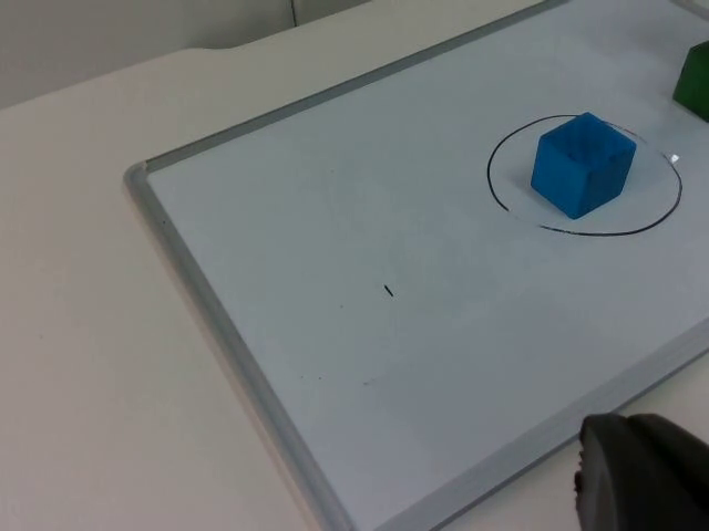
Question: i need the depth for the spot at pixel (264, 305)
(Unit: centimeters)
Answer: 49 cm

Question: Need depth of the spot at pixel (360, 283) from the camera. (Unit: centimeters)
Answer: 49 cm

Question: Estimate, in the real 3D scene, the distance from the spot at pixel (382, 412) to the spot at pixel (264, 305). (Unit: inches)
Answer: 5 in

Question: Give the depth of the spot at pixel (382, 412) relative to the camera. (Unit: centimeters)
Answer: 43 cm

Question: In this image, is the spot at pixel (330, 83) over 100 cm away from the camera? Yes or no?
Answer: no

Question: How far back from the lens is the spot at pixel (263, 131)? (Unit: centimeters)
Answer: 62 cm

